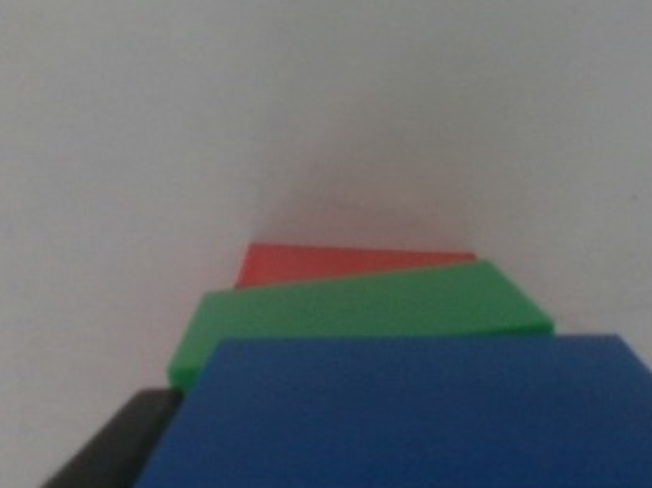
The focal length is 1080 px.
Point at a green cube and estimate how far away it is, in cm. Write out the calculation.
Position in the image: (453, 298)
Endpoints: (180, 343), (519, 290)
Apparent span = √((519 - 180)² + (343 - 290)²) = 343 px
Actual span ≈ 7.2 cm
Depth = focal length · actual span / apparent span = 1080 · 7.2 / 343 = 22.7 cm
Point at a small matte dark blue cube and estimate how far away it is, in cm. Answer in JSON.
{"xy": [441, 474], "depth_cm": 10.1}
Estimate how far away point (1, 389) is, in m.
0.233
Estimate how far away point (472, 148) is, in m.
0.240
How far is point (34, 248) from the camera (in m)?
0.231
